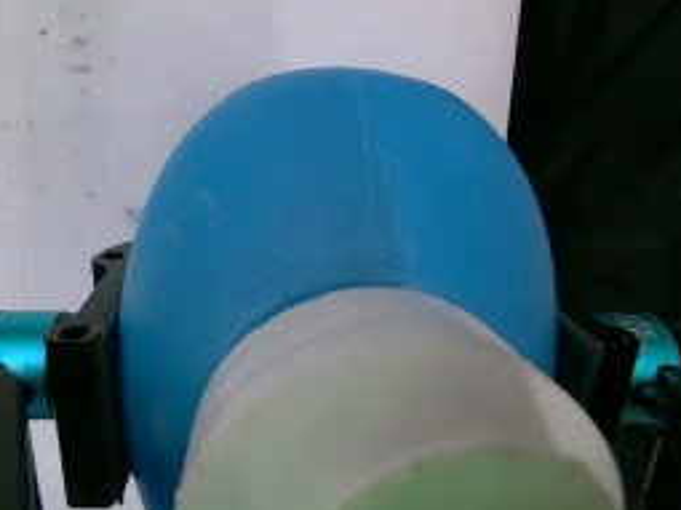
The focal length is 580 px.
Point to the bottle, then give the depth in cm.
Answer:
(337, 255), 7.7 cm

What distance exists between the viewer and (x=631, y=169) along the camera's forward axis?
301mm

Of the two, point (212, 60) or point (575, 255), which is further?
point (575, 255)

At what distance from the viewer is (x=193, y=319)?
0.077 metres

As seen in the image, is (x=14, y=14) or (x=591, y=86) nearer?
(x=14, y=14)

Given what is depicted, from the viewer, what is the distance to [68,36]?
0.228 metres

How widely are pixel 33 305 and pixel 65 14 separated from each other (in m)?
0.127

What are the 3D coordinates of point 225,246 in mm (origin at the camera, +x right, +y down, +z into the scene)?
(-16, -1, 78)

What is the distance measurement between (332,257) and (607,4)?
0.283 meters

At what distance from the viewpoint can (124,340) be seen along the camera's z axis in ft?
0.269

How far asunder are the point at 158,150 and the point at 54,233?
60 millimetres

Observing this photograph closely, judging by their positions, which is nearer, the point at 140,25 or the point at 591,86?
the point at 140,25

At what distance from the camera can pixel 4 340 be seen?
79 millimetres

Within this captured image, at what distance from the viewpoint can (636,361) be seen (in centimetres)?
8.8

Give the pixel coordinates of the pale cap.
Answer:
(404, 471)

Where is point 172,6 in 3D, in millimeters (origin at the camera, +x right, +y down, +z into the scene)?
(-70, -102, 233)

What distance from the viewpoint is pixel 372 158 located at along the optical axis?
0.275ft

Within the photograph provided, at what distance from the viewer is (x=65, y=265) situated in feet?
0.810
